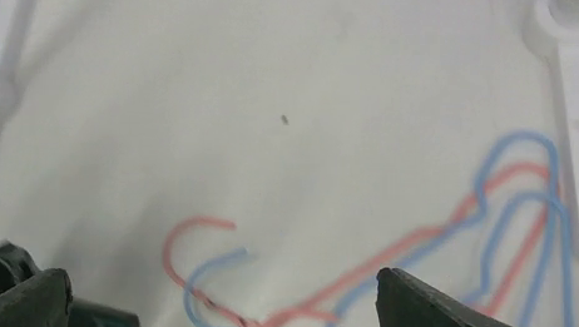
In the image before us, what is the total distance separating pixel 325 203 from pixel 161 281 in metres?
0.136

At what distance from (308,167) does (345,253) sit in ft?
0.241

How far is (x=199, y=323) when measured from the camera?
0.368 metres

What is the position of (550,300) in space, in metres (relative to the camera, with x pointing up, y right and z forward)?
(-0.085, 0.160, 0.345)

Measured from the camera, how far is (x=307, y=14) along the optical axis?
47.9 centimetres

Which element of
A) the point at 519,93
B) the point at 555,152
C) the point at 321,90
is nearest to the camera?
the point at 555,152

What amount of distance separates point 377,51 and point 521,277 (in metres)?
0.202

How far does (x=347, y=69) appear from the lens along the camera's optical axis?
447 mm

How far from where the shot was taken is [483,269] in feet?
1.183

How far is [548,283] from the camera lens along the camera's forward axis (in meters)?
0.350

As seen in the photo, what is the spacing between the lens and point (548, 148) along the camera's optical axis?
39.0cm

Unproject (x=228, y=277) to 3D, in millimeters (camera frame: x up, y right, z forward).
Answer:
(-83, -45, 387)

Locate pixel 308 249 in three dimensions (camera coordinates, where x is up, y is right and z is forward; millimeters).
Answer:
(-62, 13, 387)

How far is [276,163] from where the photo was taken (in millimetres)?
422

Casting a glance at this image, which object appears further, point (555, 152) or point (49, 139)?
point (49, 139)

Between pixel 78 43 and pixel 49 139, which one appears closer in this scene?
pixel 49 139

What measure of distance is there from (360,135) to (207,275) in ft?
0.507

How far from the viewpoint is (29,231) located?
435 mm

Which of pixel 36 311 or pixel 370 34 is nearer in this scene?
pixel 36 311

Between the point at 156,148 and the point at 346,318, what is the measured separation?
0.209m

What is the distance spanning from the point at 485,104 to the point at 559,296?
143mm

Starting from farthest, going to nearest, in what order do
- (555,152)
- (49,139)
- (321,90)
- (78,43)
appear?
(78,43) > (49,139) > (321,90) > (555,152)

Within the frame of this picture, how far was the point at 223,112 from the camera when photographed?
451 millimetres
